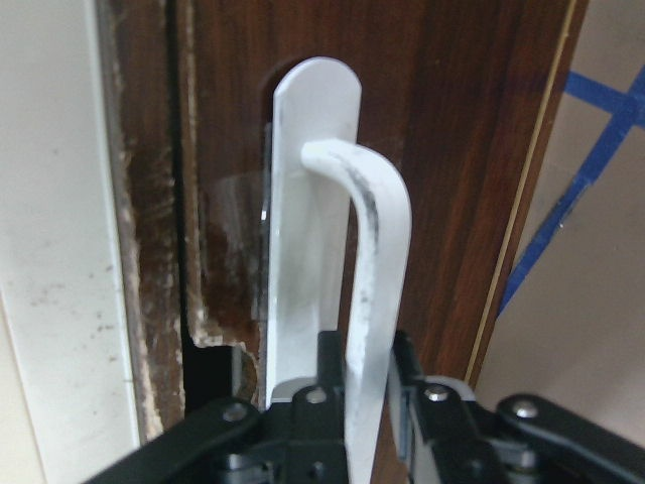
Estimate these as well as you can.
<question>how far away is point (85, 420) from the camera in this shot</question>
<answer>5.5 inches</answer>
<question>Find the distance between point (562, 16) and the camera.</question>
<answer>8.0 inches</answer>
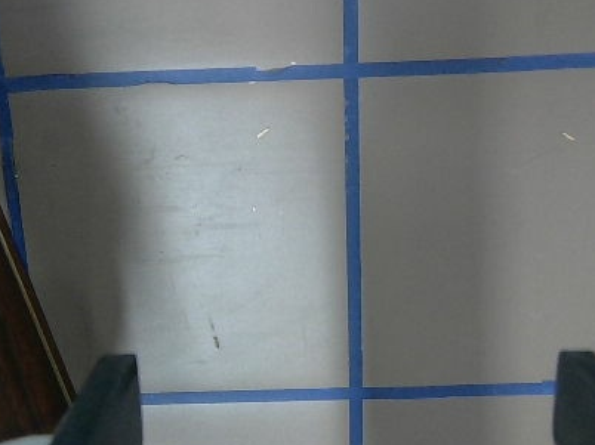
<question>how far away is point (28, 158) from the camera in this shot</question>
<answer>18.7 inches</answer>
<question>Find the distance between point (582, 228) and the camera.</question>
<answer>19.0 inches</answer>
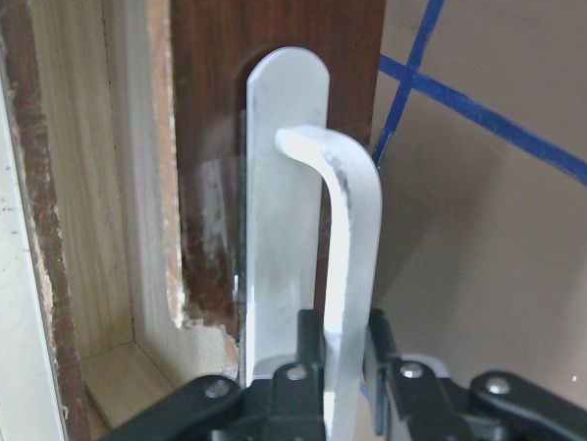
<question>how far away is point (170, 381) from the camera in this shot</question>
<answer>15.4 inches</answer>
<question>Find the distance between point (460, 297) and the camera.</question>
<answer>11.1 inches</answer>
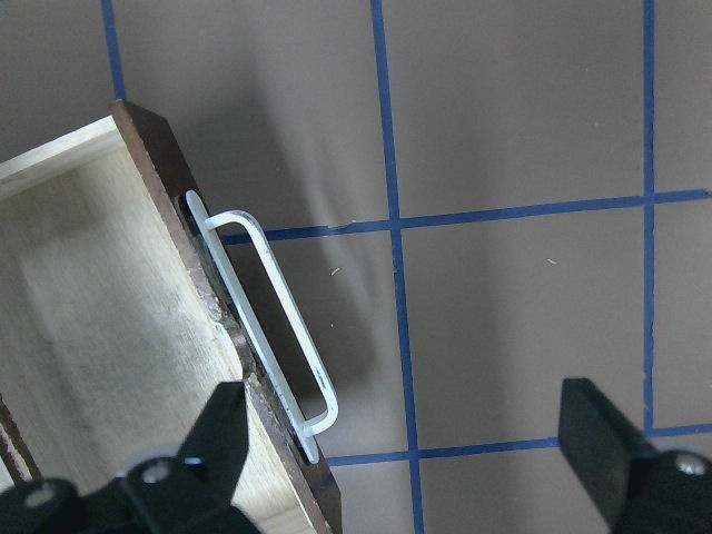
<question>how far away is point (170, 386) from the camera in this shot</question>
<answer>15.2 inches</answer>
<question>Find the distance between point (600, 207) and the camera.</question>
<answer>19.1 inches</answer>
